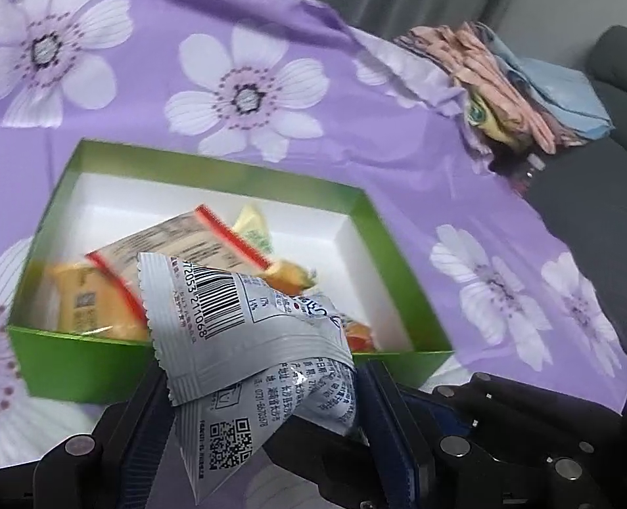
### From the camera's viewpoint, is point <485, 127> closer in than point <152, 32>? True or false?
false

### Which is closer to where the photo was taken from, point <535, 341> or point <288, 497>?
point <288, 497>

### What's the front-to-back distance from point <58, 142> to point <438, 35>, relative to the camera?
38.6cm

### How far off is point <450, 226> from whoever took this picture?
60.0cm

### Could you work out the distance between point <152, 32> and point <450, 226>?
51.5cm

